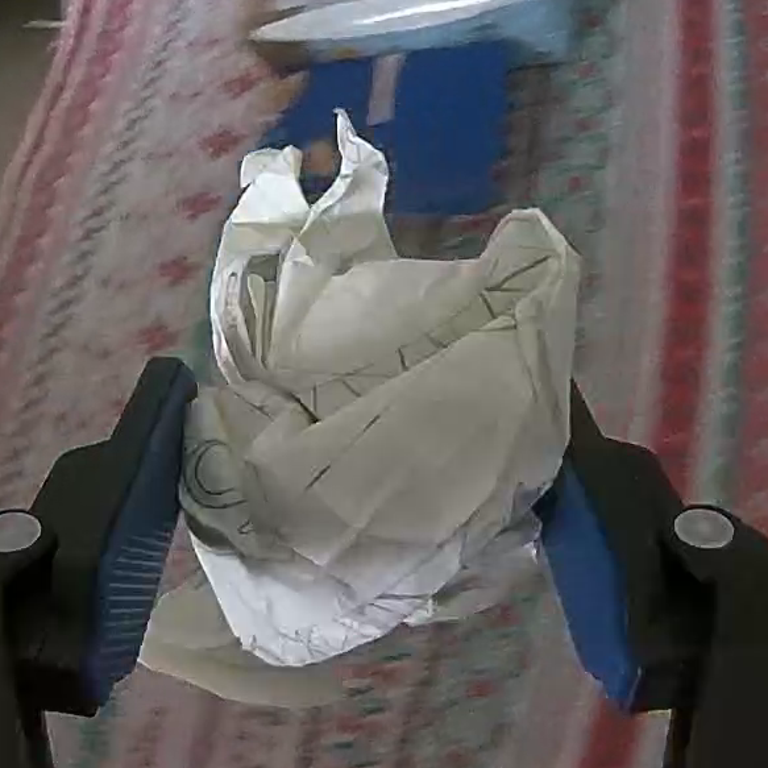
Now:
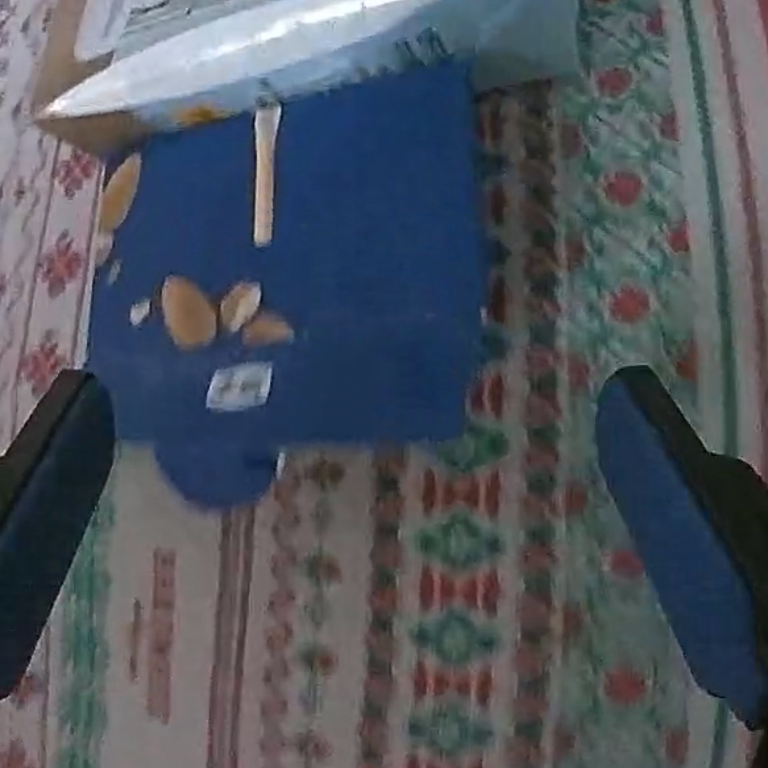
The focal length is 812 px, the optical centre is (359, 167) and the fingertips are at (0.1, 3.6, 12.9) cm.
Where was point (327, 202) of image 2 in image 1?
[418, 106]
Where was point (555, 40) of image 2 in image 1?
[556, 41]
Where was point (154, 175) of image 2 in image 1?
[314, 82]
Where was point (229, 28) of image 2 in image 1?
[375, 4]
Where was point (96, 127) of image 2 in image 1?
[282, 49]
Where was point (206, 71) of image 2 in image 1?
[357, 27]
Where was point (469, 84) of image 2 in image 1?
[508, 59]
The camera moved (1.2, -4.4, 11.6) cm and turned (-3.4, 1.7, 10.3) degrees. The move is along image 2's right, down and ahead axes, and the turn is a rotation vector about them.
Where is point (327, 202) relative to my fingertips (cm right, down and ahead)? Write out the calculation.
Same point in image 1: (418, 106)
Lens distortion: small
Without the rotation = (418, 106) rotated by (3.4, -1.7, -10.3) degrees = (378, 50)
Disparity in y = 50 - 202 = -152 px
Pixels from centre = 50 - 167 = -117 px
Depth = (focal length * move down - pixels from centre * move ahead) / disparity = (812 * (-4.4) - (-117) * 11.6) / (-152) = (-3572.8 - (-1357.2)) / (-152) = -2215.6 / (-152) = 14.6 cm
Right of the camera = (x - centre x) * depth / focal length = (327 - 359) * 14.6 / 812 = -0.6 cm
Down from the camera = (y - centre y) * depth / focal length = (202 - 167) * 14.6 / 812 = 0.6 cm
From the fingertips = (right, down, depth) - fingertips = (-0.6, 0.6, 14.6) - (0.1, 3.6, 12.9) = (-0.7, -3.0, 1.7) cm
Between the fingers? no
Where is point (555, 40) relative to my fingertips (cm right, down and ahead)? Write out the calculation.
Same point in image 1: (556, 41)
Lens distortion: small
Without the rotation = (556, 41) rotated by (3.4, -1.7, -10.3) degrees = (503, -39)
Disparity in y = -39 - 40 = -79 px
Pixels from centre = -39 - 167 = -206 px
Depth = (focal length * move down - pixels from centre * move ahead) / disparity = (812 * (-4.4) - (-206) * 11.6) / (-79) = (-3572.8 - (-2389.6)) / (-79) = -1183.2 / (-79) = 15.0 cm
Right of the camera = (x - centre x) * depth / focal length = (555 - 359) * 15.0 / 812 = 3.6 cm
Down from the camera = (y - centre y) * depth / focal length = (40 - 167) * 15.0 / 812 = -2.3 cm
From the fingertips = (right, down, depth) - fingertips = (3.6, -2.3, 15.0) - (0.1, 3.6, 12.9) = (3.5, -5.9, 2.1) cm
Between the fingers? no
